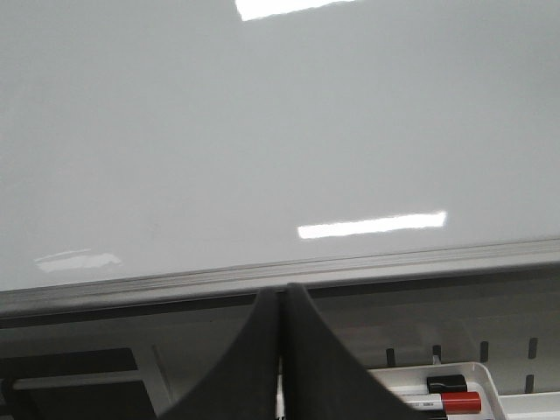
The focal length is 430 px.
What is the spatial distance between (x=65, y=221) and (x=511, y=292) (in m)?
0.341

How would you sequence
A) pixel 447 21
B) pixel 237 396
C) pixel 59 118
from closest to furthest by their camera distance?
1. pixel 237 396
2. pixel 447 21
3. pixel 59 118

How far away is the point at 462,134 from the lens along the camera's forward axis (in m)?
0.307

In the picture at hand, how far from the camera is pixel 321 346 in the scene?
0.083 m

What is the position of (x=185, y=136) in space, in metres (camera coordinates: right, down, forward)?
(-0.077, -0.050, 0.338)

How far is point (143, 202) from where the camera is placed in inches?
13.17

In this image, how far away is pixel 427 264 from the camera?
296 millimetres

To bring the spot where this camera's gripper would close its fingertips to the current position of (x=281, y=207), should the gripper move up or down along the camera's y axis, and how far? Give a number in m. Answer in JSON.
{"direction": "up", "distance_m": 0.027}

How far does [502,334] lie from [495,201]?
0.447 ft

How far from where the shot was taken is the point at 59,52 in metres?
0.363

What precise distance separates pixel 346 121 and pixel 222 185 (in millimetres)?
105

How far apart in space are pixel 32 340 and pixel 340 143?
1.018 ft

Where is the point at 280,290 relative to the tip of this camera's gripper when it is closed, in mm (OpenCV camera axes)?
(-3, 32, 190)

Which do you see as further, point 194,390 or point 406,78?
point 406,78

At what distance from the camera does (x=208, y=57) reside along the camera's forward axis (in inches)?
13.56

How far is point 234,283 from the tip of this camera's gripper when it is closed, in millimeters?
200

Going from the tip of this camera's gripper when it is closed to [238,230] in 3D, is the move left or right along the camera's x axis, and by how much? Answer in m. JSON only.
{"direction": "left", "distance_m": 0.034}

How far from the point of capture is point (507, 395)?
393mm

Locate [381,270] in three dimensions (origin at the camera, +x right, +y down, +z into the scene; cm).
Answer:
(6.8, 4.9, 30.0)

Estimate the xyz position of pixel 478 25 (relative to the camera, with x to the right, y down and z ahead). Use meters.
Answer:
(0.143, -0.129, 0.318)

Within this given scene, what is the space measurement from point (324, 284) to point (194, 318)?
0.352ft

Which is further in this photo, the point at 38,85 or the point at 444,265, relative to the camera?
the point at 38,85

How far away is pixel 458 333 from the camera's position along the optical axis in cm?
36.7

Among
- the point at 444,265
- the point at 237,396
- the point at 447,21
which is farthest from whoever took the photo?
the point at 447,21

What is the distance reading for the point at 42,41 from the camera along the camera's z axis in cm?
36.6

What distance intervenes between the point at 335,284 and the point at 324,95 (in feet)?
0.464
